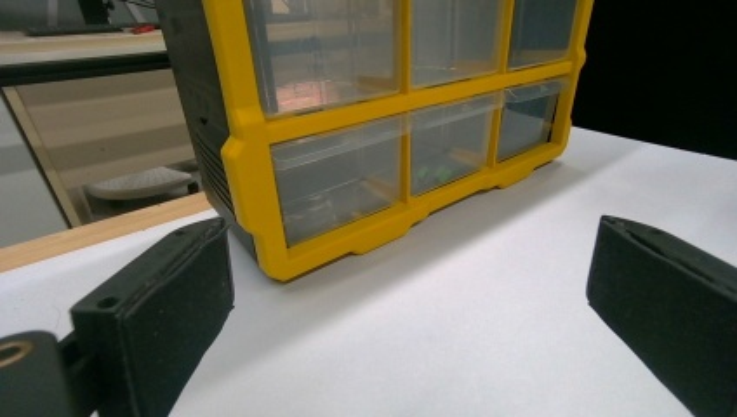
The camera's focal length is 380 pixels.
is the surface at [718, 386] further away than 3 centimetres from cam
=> Yes.
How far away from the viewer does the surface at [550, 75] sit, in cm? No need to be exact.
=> Roughly 40 centimetres.
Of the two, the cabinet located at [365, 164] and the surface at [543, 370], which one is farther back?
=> I'd go with the cabinet located at [365, 164].
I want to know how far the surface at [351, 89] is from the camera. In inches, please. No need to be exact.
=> Maybe 10 inches.
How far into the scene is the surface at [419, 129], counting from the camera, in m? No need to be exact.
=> Approximately 0.32 metres.
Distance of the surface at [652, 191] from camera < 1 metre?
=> Yes.
